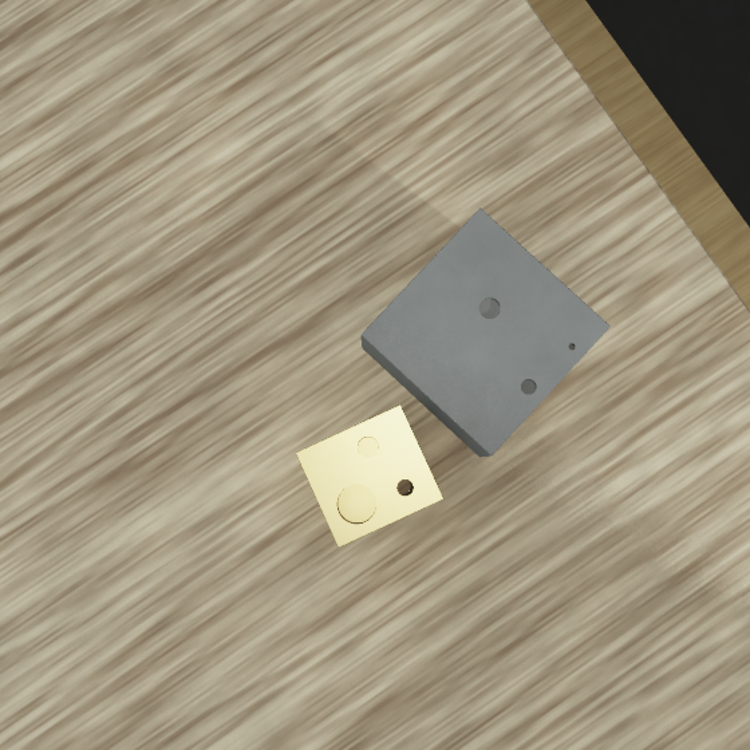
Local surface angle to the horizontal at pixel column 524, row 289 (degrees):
0°
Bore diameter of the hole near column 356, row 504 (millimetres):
24 mm
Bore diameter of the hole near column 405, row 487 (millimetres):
10 mm
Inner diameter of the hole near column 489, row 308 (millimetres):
13 mm
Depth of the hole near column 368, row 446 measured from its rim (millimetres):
15 mm
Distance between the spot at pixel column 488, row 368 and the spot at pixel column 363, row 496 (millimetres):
112 mm
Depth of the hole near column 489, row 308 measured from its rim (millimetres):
4 mm
